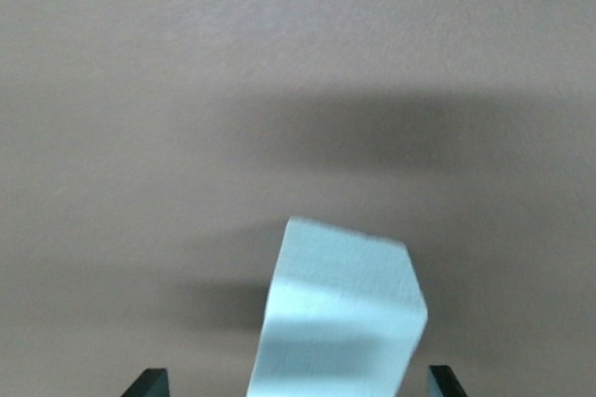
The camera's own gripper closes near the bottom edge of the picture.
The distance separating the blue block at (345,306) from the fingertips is 40 millimetres.
